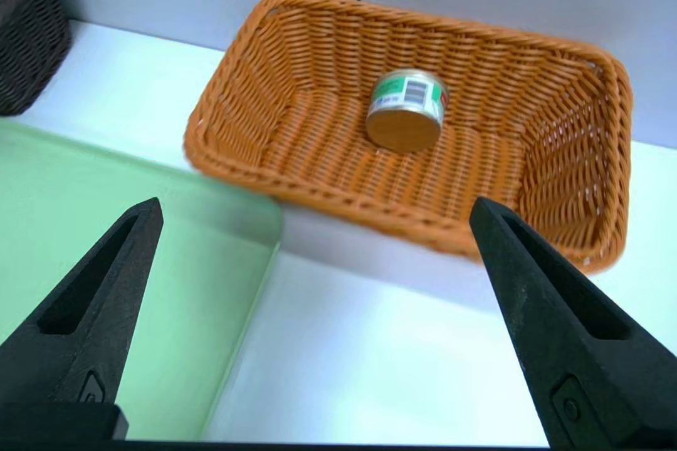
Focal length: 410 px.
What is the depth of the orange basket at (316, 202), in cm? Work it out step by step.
True span ≈ 29.4 cm
Edge pixels: (204, 91), (630, 171)
Apparent span = sqrt((630 - 204)^2 + (171 - 91)^2) = 433 px
Distance from the camera = focal length * true span / apparent span = 410 * 29.4 / 433 = 27.8 cm
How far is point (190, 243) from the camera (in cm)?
35.6
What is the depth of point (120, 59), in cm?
46.4
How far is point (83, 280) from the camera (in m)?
0.085
